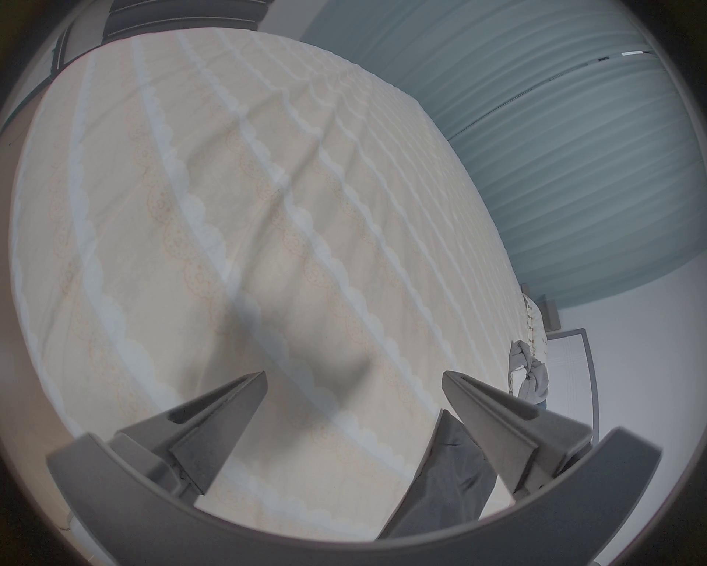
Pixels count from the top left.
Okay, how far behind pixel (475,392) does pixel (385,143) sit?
22.7 cm
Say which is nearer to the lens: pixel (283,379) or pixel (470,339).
Pixel (283,379)
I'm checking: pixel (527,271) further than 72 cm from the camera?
Yep
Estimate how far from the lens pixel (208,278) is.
9.8 cm
